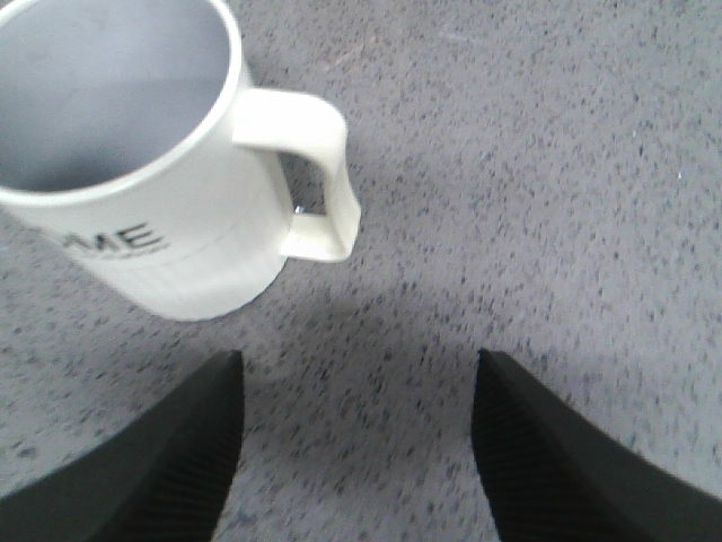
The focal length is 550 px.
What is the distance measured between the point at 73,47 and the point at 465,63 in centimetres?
16.7

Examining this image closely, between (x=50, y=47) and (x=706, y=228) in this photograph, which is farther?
(x=706, y=228)

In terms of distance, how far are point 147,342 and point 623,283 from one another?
0.185 metres

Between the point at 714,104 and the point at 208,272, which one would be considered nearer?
the point at 208,272

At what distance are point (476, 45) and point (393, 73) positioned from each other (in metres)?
0.043

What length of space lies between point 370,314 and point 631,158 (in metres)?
0.129

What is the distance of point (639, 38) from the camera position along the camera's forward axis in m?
0.262

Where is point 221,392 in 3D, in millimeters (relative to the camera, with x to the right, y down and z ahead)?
(-23, 23, 95)

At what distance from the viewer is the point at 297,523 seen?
186 millimetres

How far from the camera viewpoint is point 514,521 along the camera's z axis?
0.279 ft

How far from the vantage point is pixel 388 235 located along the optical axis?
0.229 metres

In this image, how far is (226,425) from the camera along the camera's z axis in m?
0.094

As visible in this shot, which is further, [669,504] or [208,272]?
[208,272]

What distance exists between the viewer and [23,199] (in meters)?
0.132

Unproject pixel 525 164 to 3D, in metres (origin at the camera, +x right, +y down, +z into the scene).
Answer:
(0.072, -0.040, 0.238)

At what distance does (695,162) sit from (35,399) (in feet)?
0.915

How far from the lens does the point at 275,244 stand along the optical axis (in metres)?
0.206

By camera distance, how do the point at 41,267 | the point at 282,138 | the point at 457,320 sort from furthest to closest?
1. the point at 41,267
2. the point at 457,320
3. the point at 282,138

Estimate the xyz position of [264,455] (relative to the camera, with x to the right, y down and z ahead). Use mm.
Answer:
(-33, 69, 196)

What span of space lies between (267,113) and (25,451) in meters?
0.156

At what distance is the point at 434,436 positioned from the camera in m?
0.194

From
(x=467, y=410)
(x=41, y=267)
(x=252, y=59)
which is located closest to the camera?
(x=467, y=410)

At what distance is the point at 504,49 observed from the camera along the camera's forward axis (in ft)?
0.871
